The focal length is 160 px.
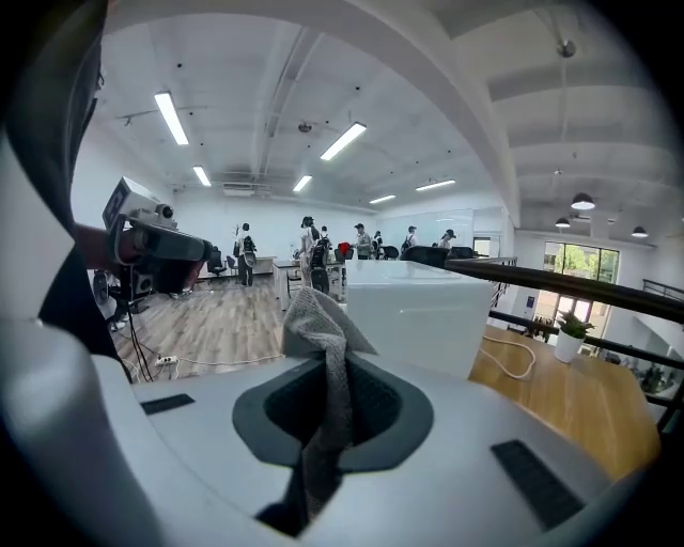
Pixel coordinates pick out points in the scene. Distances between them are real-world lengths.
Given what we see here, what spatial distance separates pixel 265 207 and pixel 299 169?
159.1 cm

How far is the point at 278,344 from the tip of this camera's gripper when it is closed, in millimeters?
1932

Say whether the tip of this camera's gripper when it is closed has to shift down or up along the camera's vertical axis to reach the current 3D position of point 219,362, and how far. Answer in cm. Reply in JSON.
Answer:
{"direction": "down", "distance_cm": 84.3}

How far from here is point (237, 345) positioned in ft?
5.156

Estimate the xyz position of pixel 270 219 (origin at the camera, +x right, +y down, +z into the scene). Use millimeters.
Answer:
(-2231, -1648, 4744)

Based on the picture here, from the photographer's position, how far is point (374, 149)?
3.210 metres

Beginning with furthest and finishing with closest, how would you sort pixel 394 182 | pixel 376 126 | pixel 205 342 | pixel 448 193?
1. pixel 394 182
2. pixel 448 193
3. pixel 376 126
4. pixel 205 342

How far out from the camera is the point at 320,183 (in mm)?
5088

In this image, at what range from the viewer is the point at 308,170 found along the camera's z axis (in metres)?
4.240

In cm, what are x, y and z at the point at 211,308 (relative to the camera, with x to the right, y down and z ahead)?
(-236.4, 66.3, 243.2)

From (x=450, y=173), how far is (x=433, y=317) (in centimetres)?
517.9

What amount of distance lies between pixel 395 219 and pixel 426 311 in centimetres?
572.5

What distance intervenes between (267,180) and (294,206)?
1.193 metres

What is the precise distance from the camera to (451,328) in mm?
264

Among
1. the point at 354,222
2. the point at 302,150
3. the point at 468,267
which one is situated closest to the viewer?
the point at 468,267

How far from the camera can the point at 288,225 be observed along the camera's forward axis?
4.995m

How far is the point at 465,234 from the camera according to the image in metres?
3.718

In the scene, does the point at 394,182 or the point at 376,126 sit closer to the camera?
the point at 376,126

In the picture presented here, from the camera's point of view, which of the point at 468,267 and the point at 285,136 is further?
the point at 285,136

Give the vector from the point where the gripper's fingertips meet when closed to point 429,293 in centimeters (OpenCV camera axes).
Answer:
(15.5, -1.6, 14.6)

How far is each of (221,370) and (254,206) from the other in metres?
4.709

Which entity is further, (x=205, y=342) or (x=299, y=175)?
(x=299, y=175)

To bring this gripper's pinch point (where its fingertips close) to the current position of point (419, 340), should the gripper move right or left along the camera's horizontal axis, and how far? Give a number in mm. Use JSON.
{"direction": "right", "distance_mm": 151}

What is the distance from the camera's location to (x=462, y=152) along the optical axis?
2.638m

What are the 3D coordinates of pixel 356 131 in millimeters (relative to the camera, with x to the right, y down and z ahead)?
(210, -1983, 1869)

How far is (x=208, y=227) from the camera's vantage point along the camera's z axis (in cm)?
392.5

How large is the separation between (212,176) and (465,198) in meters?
7.133
